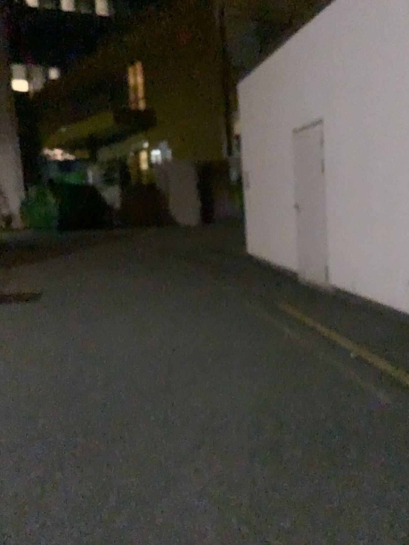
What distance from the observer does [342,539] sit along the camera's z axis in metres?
2.31

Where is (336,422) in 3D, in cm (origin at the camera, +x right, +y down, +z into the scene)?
(78, 88, 340)

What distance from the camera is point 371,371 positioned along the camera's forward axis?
13.9 feet

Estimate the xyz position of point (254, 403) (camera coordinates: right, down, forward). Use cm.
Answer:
(32, 85, 374)

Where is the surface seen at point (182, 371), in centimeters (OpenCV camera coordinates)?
(-17, 76, 445)

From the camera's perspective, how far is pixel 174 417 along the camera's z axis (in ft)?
11.7

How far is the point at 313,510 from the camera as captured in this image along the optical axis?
2.52 metres

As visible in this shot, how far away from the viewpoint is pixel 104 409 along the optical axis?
12.4 ft

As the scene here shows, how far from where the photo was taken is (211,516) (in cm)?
251

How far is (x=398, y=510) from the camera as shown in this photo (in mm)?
2494

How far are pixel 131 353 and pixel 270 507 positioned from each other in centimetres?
263

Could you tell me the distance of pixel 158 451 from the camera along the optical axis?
10.2 feet

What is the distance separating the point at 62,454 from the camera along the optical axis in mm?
3159
